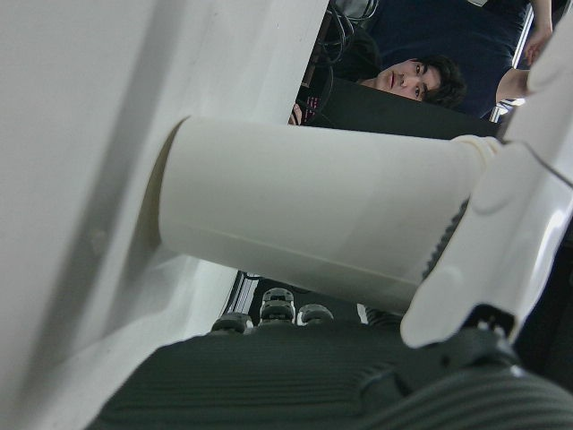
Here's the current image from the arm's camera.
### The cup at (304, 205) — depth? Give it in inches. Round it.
It's about 6 inches away.

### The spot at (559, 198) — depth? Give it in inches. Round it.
It's about 3 inches away.

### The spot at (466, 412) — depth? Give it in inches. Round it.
It's about 3 inches away.

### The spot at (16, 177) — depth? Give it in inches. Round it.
It's about 4 inches away.

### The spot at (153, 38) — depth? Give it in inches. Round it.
It's about 5 inches away.

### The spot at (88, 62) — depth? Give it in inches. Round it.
It's about 4 inches away.

